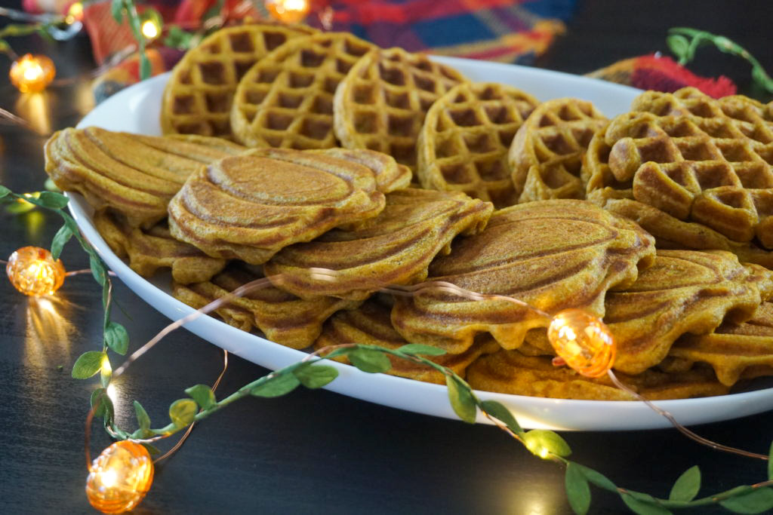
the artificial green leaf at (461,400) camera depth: 42.7 cm
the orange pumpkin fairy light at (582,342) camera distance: 42.4 cm
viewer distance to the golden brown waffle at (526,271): 46.5 cm
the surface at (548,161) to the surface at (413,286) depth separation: 12.0 cm
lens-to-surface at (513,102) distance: 66.1 cm
